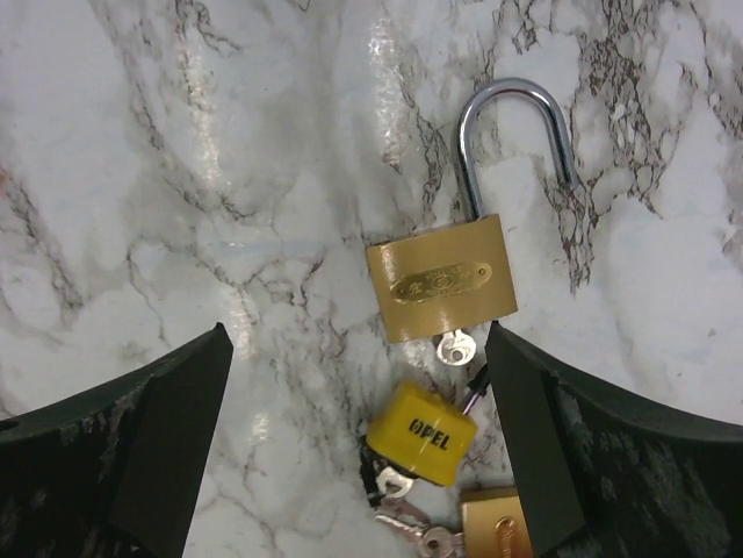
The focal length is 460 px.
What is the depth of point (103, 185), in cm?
22.5
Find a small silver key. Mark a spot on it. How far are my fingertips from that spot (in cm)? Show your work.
Where the fingertips would meet: pixel (355, 342), depth ~ 14.9 cm
Small silver key: pixel (457, 345), depth ~ 23.5 cm
Ahead = object depth - fingertip depth = 23.5 - 14.9 = 8.6 cm
Right of the fingertips ~ 4.9 cm
Down from the fingertips ~ 1.3 cm
Straight-line distance = sqrt(ahead**2 + right**2 + down**2) = sqrt(8.6**2 + 4.9**2 + 1.3**2) = 10.0 cm
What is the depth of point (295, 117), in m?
0.220
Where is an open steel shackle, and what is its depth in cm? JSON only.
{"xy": [467, 156], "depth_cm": 22.1}
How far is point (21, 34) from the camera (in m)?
0.211
